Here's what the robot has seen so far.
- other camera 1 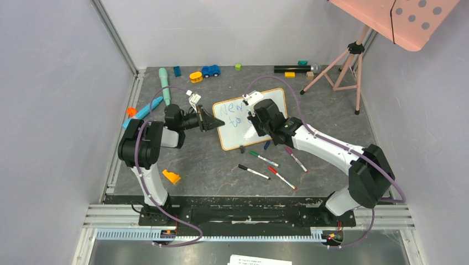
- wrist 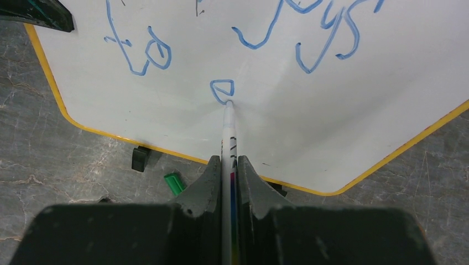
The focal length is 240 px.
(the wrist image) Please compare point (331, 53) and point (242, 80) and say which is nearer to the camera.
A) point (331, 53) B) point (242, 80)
A
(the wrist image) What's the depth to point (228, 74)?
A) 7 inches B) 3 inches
A
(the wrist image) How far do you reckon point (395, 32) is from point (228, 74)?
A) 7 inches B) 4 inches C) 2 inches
B
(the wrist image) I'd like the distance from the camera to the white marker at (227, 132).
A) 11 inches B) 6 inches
B
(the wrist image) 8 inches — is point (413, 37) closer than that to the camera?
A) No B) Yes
B
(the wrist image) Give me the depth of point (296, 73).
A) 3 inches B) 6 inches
B
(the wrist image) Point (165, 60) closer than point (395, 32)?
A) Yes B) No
B
